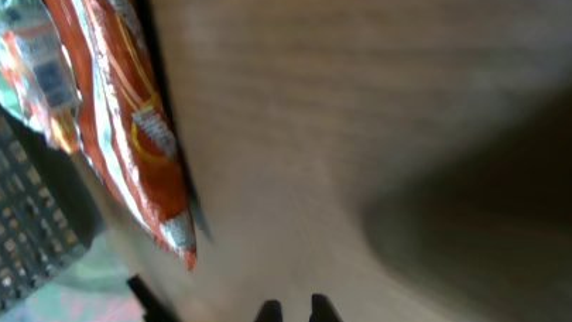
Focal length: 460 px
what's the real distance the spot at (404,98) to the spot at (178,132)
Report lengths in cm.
11.3 cm
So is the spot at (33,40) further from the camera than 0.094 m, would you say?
Yes
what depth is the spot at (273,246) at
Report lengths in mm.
142 mm
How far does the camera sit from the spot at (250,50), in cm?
9.5 cm
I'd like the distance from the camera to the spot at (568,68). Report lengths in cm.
4.6 cm
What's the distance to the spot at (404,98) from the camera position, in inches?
2.6 in
